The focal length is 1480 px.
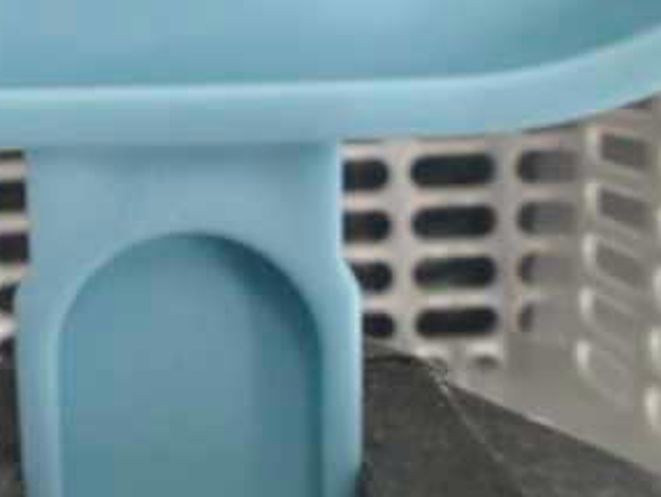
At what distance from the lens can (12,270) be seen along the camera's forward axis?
389 mm

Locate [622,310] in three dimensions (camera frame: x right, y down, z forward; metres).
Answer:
(0.073, 0.015, 0.372)

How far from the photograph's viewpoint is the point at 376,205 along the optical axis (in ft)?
1.29

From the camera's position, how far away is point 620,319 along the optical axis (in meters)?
0.38

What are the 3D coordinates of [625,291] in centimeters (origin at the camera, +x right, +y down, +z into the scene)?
(7.3, 1.1, 37.0)

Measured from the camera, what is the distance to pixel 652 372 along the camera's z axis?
35.5 cm

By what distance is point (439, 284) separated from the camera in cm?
40.6

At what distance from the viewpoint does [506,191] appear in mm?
397

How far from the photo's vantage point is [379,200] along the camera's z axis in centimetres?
39.3

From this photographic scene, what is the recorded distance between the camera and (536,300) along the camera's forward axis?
40.4 cm

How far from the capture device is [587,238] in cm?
38.7
